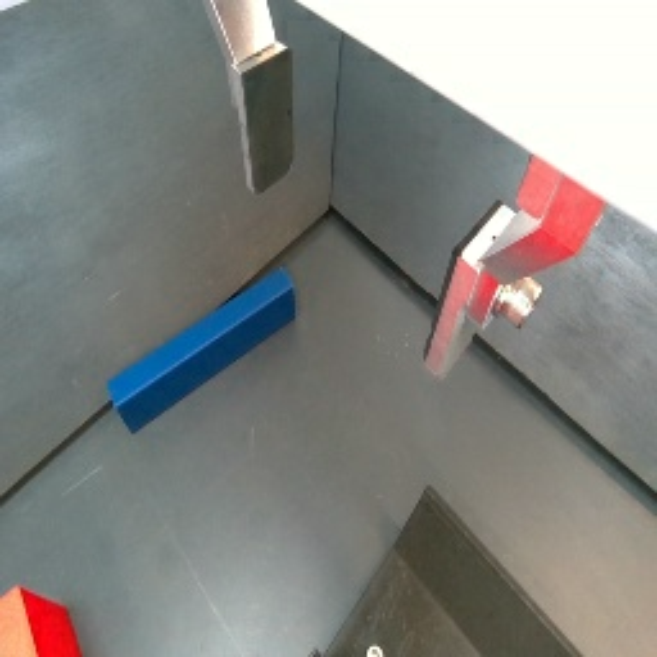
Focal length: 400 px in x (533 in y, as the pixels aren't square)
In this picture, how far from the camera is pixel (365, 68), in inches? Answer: It's roughly 15.3 in from the lens.
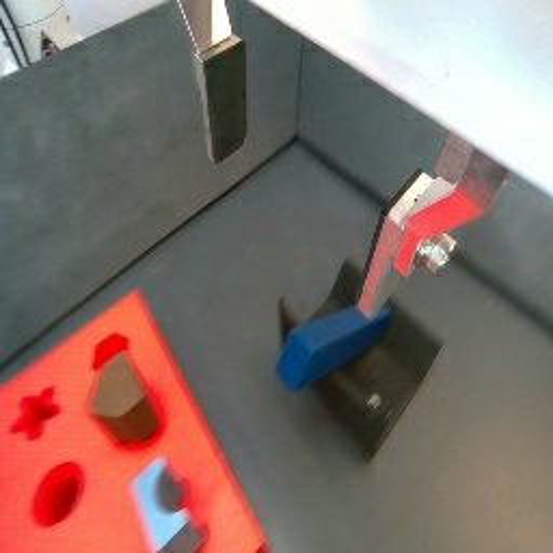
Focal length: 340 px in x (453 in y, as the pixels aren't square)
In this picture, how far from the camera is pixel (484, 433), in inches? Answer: It's roughly 12.5 in from the lens.
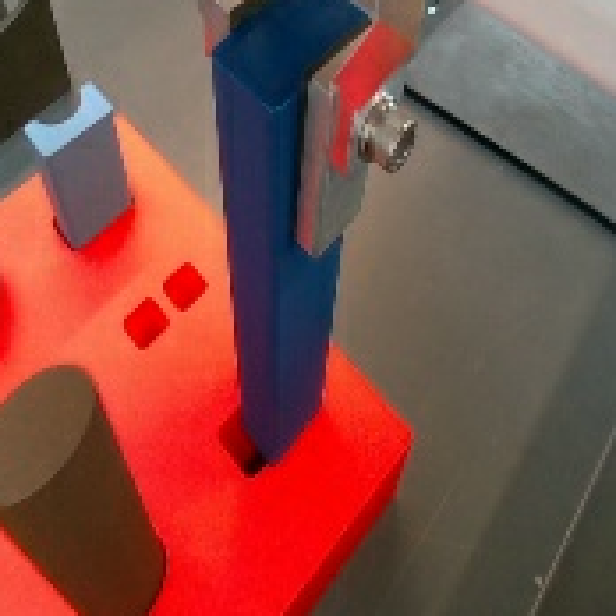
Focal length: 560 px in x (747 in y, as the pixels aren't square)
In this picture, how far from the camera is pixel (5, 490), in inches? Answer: It's roughly 4.9 in from the lens.
